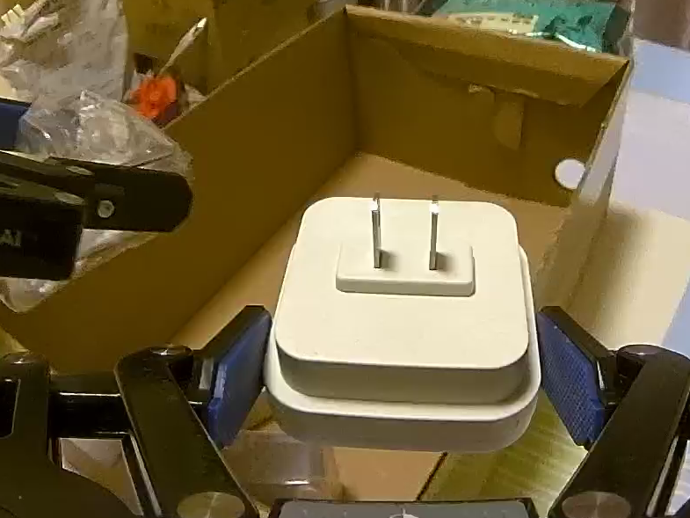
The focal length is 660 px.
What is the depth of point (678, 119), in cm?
57.1
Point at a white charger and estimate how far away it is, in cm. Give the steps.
Location: (402, 341)
Edge pixels: (273, 319), (535, 328)
Size in the image = √((535 - 273)² + (328 - 319)²) = 262 px
Physical size ≈ 5.0 cm
Depth = focal length × physical size / size in the image = 660 × 5.0 / 262 = 12.6 cm
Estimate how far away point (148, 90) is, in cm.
109.3
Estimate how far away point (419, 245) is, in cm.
13.4
